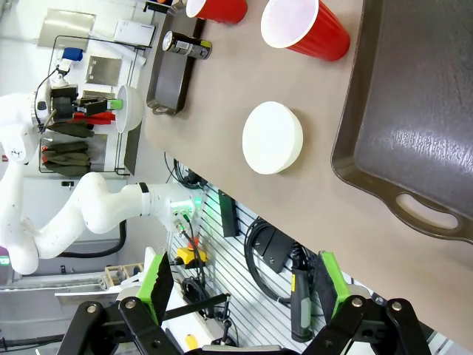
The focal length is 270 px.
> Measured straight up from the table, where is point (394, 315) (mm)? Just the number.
245
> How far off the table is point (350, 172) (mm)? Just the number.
16
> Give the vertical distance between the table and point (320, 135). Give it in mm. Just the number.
0
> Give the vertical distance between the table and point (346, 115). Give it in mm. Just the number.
27
